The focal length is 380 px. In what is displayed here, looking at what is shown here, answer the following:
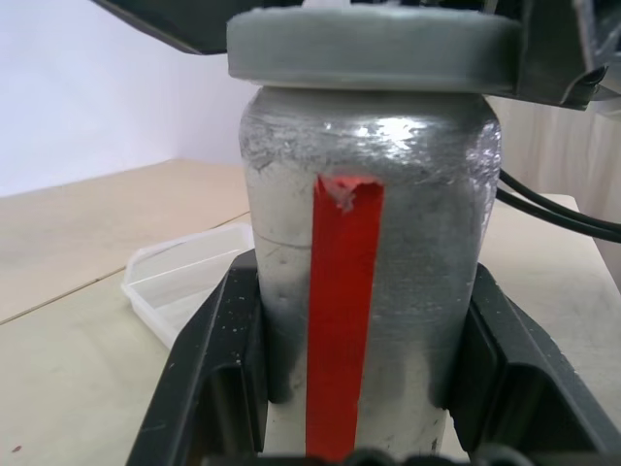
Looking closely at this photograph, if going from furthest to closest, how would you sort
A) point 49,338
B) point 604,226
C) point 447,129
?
point 49,338, point 604,226, point 447,129

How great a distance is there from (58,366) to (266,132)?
236 millimetres

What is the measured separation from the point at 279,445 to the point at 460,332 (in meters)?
0.045

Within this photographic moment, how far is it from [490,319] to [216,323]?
0.047 m

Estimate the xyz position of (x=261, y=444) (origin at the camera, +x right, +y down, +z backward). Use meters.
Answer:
(-0.009, 0.038, -0.067)

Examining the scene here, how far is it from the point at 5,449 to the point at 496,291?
217mm

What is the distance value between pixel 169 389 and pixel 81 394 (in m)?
0.186

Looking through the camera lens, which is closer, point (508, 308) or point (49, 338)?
point (508, 308)

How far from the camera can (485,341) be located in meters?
0.063

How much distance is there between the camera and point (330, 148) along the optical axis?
5.7 cm

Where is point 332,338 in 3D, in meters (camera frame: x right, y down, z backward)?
(0.003, 0.017, -0.063)

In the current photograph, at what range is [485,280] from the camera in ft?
0.249

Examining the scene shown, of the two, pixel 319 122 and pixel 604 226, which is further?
pixel 604 226

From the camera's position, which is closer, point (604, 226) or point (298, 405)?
point (298, 405)

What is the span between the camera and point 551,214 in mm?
199

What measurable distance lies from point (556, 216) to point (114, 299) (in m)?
0.303

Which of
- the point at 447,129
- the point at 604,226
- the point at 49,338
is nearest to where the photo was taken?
the point at 447,129

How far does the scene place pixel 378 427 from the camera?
0.233ft

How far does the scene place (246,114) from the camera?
0.215 feet

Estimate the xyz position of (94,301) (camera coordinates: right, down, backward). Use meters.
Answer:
(-0.169, 0.053, -0.293)

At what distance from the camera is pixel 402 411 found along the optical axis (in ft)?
0.230

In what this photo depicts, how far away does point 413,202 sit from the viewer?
0.187ft

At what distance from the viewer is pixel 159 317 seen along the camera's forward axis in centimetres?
24.7
